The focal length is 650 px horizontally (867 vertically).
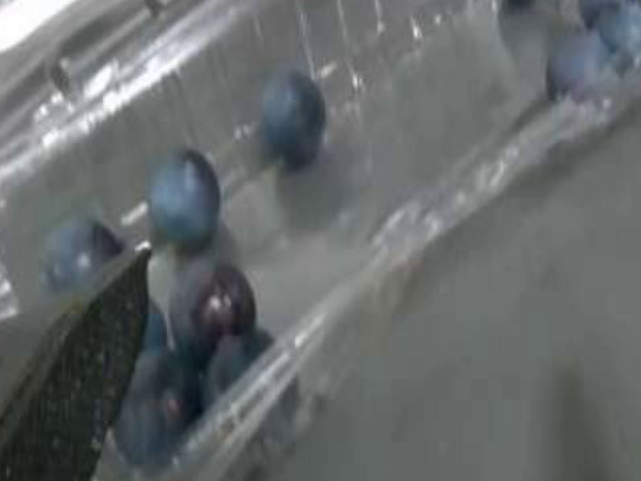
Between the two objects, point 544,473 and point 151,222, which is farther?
point 151,222

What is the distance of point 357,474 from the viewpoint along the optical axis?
14.5cm

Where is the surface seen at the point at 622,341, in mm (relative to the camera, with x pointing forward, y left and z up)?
(154, -74, -19)

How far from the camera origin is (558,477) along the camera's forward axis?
13.9 centimetres

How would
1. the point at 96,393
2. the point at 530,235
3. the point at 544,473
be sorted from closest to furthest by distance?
the point at 96,393, the point at 544,473, the point at 530,235

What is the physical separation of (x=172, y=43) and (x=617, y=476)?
0.148 m

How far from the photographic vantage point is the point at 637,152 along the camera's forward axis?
0.185m

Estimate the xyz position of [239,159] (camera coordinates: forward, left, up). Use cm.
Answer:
(20.1, 2.4, 1.8)

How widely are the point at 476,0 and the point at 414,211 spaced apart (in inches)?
3.42

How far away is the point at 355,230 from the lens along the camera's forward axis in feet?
0.597

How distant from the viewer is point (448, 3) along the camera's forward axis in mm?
232

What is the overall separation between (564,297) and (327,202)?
2.68 inches

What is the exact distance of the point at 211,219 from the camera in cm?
17.5

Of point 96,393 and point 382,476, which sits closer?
point 96,393

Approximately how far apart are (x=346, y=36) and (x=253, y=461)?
4.74 inches

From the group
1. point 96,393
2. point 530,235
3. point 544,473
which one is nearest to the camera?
point 96,393

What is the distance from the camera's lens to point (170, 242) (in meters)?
0.178

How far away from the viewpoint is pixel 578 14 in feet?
0.713

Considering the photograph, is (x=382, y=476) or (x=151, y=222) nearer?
(x=382, y=476)

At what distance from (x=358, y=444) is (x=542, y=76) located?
0.114 meters

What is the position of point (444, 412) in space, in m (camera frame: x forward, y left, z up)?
(0.150, -0.029, -0.030)

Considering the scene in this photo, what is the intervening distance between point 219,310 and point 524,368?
7.2 cm

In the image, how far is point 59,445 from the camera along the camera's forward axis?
0.293 feet
